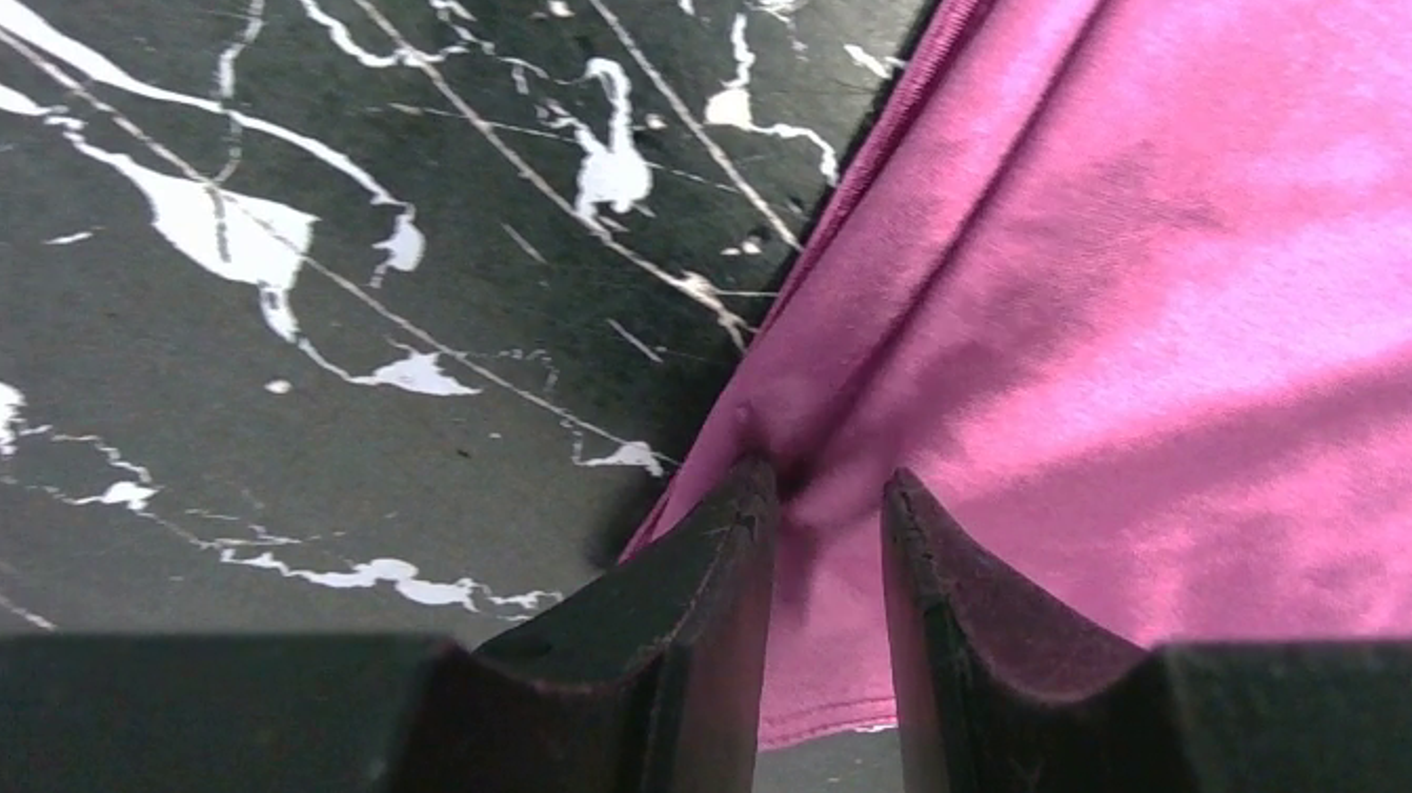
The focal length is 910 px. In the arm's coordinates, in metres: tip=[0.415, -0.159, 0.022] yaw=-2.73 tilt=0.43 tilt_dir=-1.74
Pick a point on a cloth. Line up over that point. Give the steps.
Cloth: pixel (1265, 293)
Where the gripper would land: (816, 456)
Offset right in the image ≈ 0.078 m
Offset up in the image ≈ 0.024 m
Image right, in the arm's axes = (cos(yaw), sin(yaw)) = (cos(-2.73), sin(-2.73)) = (-0.916, -0.400)
Image up, in the arm's axes = (-sin(yaw), cos(yaw)) = (0.400, -0.916)
Move = offset right × image right + offset up × image up = 0.078 × (-0.916, -0.400) + 0.024 × (0.400, -0.916) = (-0.062, -0.053) m
Target = tip + move = (0.415, -0.159) + (-0.062, -0.053) = (0.353, -0.212) m
Length of the move = √((-0.062)² + (-0.053)²) = 0.082 m
Lined up to begin with (within 0.02 m)? 0.082 ≥ 0.02, so no
